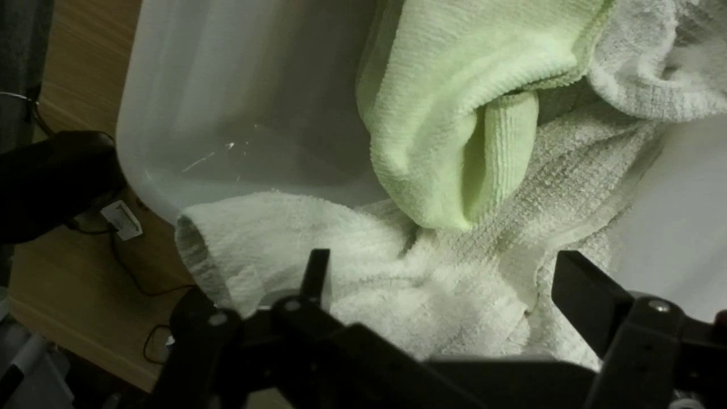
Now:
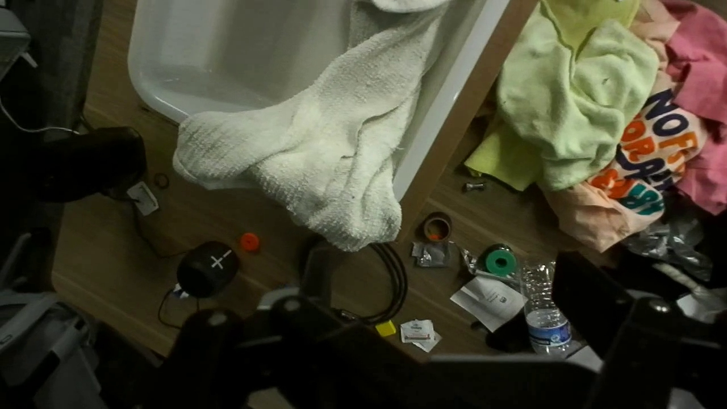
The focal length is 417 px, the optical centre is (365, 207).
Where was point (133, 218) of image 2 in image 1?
[110, 243]
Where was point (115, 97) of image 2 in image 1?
[81, 92]
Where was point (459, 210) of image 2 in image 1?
hidden
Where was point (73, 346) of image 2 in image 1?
[39, 356]
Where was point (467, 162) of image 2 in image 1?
hidden
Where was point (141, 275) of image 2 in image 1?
[121, 306]
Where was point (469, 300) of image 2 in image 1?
hidden
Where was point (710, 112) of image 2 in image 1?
out of view
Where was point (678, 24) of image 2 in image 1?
out of view
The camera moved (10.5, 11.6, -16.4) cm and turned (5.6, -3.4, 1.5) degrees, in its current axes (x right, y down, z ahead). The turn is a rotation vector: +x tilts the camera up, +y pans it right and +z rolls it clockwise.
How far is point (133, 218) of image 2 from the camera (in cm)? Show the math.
In image 1: (110, 243)
Lens distortion: small
Without the rotation = (110, 243) rotated by (-5.6, 3.4, -1.5) degrees = (141, 289)
Shift in y = 289 - 218 = 71 px
Pixels from centre = 289 - 207 = 82 px
Depth = (focal length * move down - pixels from centre * move ahead) / shift = (417 * 11.6 - 82 * (-16.4)) / 71 = (4837.2 - (-1344.8)) / 71 = 6182 / 71 = 87.1 cm
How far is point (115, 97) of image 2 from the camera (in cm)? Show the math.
In image 1: (81, 92)
Lens distortion: small
Without the rotation = (81, 92) rotated by (-5.6, 3.4, -1.5) degrees = (119, 145)
Shift in y = 145 - 97 = 48 px
Pixels from centre = 145 - 207 = -62 px
Depth = (focal length * move down - pixels from centre * move ahead) / shift = (417 * 11.6 - (-62) * (-16.4)) / 48 = (4837.2 - 1016.8) / 48 = 3820.4 / 48 = 79.6 cm
